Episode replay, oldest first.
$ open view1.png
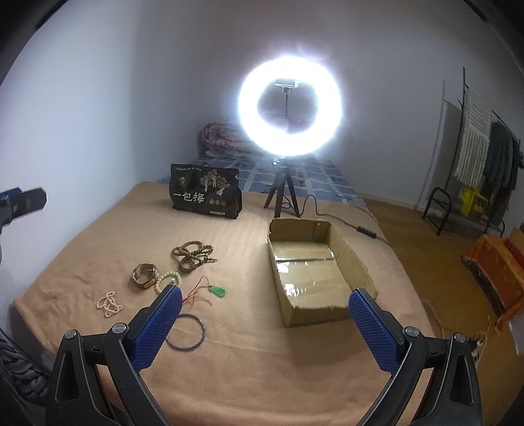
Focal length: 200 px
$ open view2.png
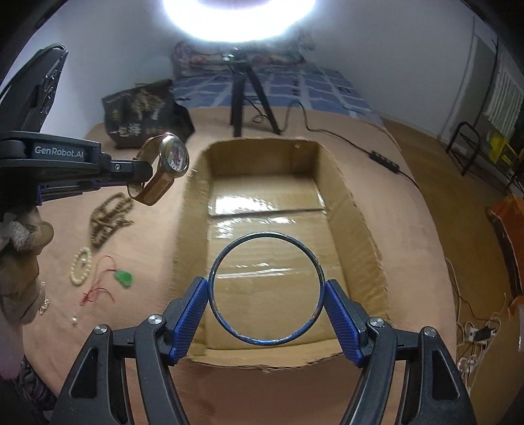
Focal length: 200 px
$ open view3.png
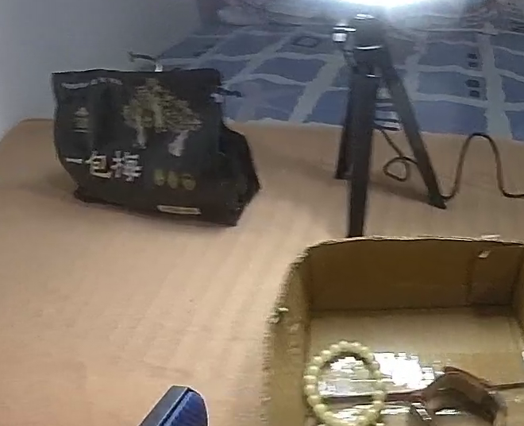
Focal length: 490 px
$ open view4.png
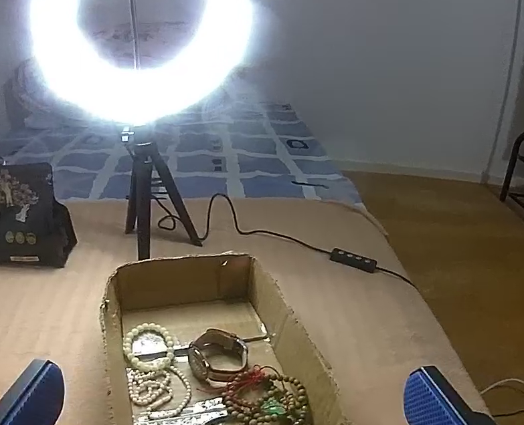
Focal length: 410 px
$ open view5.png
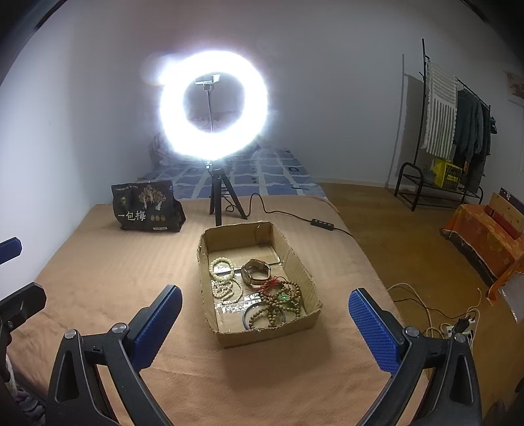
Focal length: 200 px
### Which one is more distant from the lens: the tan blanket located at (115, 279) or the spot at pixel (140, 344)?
The tan blanket located at (115, 279).

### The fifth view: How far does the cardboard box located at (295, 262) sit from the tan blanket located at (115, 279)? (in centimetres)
About 41.8 cm.

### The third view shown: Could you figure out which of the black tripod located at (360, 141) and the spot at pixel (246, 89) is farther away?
The spot at pixel (246, 89).

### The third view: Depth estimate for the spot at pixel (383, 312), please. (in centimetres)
About 35.0 cm.

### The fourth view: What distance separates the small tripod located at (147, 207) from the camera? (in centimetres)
About 53.4 cm.

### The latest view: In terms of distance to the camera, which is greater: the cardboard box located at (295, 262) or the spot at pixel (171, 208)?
The spot at pixel (171, 208).

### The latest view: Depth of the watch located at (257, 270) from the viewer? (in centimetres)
About 42.3 cm.

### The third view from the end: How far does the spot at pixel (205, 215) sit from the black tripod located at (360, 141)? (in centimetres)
About 17.1 cm.

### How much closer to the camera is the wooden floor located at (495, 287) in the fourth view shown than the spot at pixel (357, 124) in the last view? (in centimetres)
40.7 cm.

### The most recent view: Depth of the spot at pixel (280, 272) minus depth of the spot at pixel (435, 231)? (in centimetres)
About -77.5 cm.

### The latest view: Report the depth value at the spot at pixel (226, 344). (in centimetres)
About 26.2 cm.

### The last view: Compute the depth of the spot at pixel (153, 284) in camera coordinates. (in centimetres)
About 37.8 cm.

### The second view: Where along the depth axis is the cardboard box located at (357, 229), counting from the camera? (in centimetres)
About 19.5 cm.

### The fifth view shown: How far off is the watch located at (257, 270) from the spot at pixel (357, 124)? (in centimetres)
About 181.9 cm.

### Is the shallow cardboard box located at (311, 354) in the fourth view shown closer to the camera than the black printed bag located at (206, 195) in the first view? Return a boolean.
True

